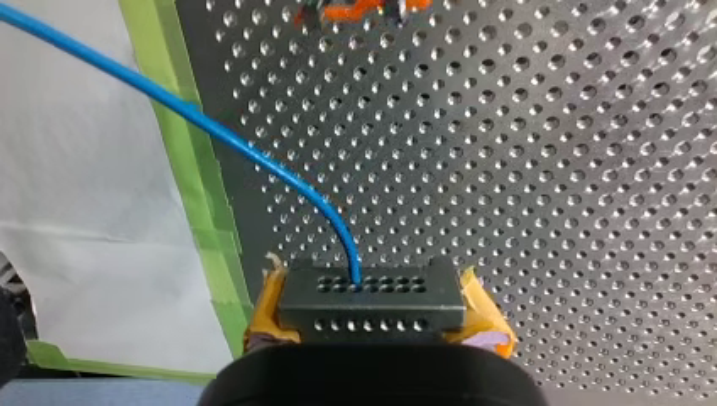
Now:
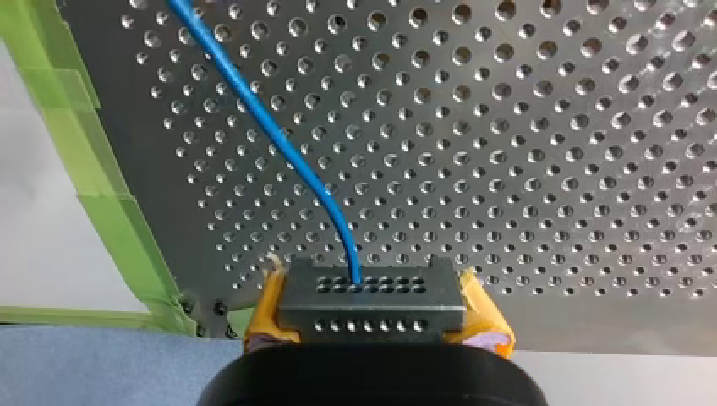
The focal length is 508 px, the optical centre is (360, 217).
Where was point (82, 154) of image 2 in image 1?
[221, 277]
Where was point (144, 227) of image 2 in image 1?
hidden
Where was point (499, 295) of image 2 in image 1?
hidden
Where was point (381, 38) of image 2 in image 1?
[433, 229]
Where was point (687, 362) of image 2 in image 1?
out of view
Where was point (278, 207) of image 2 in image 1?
hidden
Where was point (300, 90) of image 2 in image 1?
[377, 252]
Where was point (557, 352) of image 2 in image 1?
out of view
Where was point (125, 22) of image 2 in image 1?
[269, 209]
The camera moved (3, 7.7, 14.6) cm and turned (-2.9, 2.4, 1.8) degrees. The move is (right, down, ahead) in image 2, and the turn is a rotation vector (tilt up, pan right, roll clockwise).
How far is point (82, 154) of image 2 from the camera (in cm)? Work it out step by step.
In image 1: (221, 277)
Lens distortion: small
Corrected for the turn = (221, 277) rotated by (2.9, -2.4, -1.8) degrees = (200, 256)
Parallax in x = 200 - 82 = 118 px
Pixels from centre = 200 - 360 = -160 px
Depth = (focal length · move right - pixels from centre · move ahead) / parallax = (508 · 3 - (-160) · 14.6) / 118 = (1524 - (-2336)) / 118 = 3860 / 118 = 32.7 cm
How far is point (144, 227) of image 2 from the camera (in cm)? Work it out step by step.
In image 1: hidden, so can't triangulate
Depth ≈ 36.5 cm
